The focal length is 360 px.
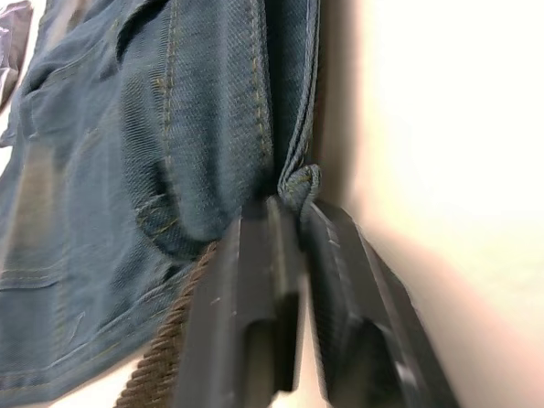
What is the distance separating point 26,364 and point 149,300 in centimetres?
12.9

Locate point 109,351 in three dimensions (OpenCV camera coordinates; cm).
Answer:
(-7.8, 7.0, 16.9)

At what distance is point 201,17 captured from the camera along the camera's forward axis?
0.115m

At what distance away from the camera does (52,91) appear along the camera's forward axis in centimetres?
25.5

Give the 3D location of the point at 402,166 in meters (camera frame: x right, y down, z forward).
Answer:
(0.033, -0.010, 0.092)

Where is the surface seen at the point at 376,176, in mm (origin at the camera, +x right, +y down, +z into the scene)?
(27, -7, 95)

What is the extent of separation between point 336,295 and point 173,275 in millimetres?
94

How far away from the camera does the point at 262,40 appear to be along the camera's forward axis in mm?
100

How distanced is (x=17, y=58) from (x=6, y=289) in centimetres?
51.6

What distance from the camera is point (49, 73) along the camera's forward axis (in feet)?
0.888

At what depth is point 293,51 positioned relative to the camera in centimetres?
10.4

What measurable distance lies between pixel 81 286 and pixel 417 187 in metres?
0.181

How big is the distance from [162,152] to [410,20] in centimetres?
8.2

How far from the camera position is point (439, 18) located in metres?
0.094

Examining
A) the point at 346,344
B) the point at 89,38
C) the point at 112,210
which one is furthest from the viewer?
the point at 89,38

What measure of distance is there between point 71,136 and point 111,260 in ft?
0.375

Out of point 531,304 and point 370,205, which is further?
point 370,205

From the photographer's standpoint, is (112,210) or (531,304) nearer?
(531,304)

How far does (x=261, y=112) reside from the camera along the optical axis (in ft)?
0.316

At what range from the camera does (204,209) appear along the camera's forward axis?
0.342ft

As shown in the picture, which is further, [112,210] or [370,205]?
[112,210]

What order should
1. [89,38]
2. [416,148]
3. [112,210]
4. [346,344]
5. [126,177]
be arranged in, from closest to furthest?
[346,344] < [416,148] < [126,177] < [112,210] < [89,38]

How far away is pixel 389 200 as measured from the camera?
0.302ft
